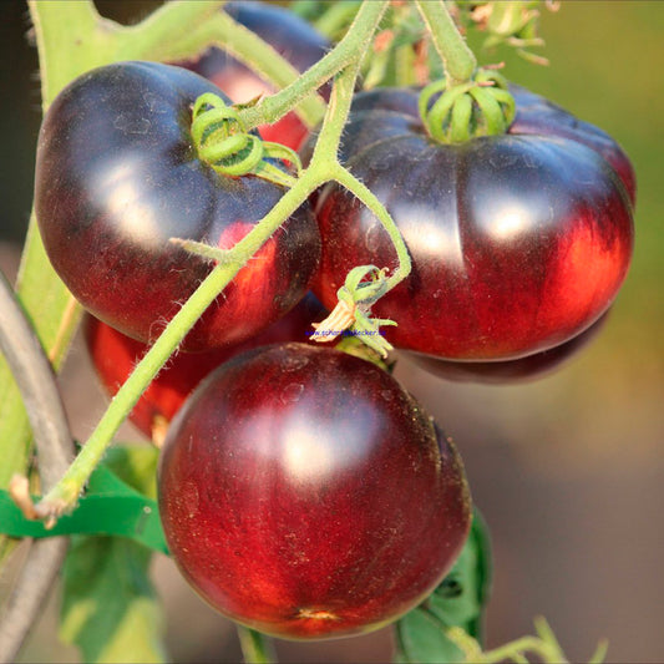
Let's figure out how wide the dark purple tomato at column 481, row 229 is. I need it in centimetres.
6.9 cm

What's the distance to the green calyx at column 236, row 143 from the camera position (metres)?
0.344 m

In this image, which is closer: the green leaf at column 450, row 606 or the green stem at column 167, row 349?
the green stem

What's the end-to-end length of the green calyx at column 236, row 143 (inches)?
1.0 in

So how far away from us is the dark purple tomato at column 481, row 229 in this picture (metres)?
0.359 m

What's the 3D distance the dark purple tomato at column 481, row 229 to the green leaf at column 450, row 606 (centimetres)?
11.5 cm

